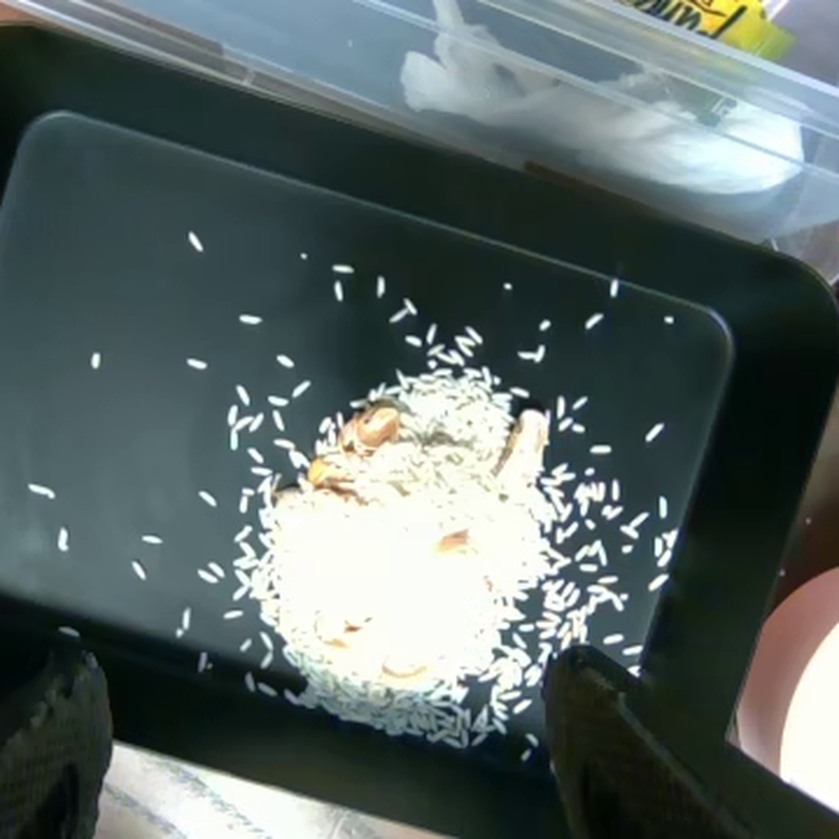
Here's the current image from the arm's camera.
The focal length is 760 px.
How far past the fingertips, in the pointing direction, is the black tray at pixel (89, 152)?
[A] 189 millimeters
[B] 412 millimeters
[A] 189 millimeters

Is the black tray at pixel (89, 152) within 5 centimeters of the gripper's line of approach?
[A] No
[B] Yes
[A] No

